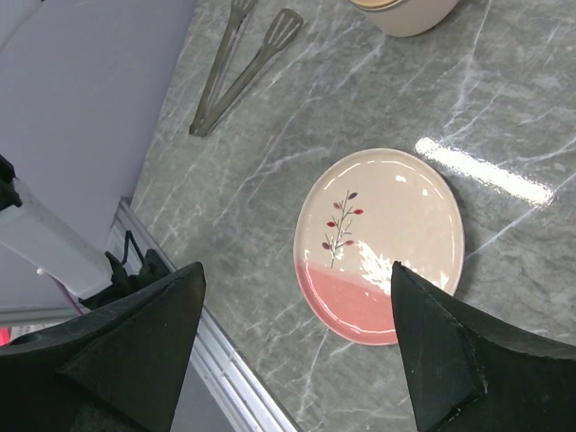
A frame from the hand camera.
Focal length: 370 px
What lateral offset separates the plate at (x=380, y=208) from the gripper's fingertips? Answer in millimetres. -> Looks like 81 millimetres right.
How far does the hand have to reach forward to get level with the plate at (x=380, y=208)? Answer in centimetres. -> Looks like 19.1 centimetres.
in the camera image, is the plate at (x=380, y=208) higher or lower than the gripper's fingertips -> In the camera image, the plate at (x=380, y=208) appears higher than the gripper's fingertips.
